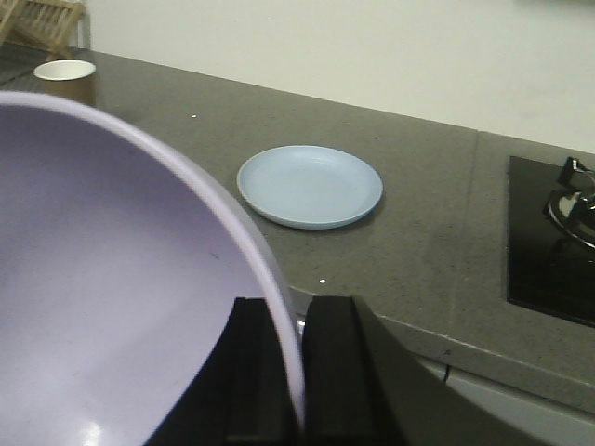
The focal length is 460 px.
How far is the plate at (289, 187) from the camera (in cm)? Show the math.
Actual size ≈ 22.2 cm
Opposite edges: (238, 187), (382, 187)
Size in pixels = 382 − 238 = 144 px
Distance = focal length × actual size ÷ size in pixels = 460 × 22.2 ÷ 144 = 70.9 cm
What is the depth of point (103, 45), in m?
1.23
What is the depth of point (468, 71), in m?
0.94
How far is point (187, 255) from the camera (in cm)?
14.5
